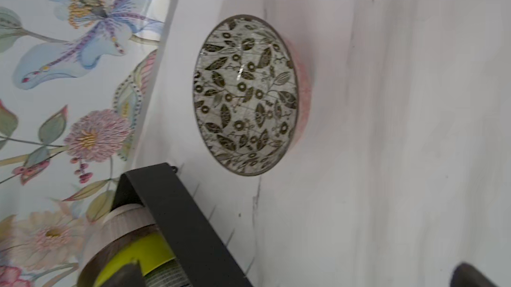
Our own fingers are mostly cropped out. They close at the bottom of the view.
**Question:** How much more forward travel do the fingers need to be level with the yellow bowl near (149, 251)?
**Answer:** 6.2 inches

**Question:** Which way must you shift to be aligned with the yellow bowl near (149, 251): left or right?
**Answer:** left

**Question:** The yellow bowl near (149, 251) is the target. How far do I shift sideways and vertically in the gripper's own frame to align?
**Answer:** 5.5 inches to the left and 6.9 inches down

